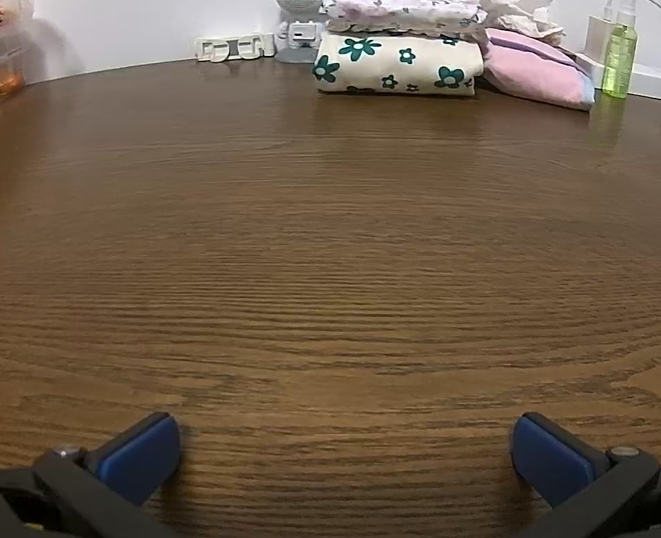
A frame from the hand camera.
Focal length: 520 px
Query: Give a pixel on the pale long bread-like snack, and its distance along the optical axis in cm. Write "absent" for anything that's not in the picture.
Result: absent
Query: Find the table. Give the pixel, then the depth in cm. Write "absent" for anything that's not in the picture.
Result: <348, 241>, 25 centimeters
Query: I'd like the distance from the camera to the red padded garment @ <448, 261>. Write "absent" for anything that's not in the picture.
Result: absent
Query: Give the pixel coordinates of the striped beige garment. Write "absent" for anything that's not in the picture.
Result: absent
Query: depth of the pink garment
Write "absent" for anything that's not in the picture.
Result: Approx. 45 centimeters.
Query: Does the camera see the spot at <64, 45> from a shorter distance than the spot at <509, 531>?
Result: No.
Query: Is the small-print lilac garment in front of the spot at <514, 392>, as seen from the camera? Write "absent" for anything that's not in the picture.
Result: No.
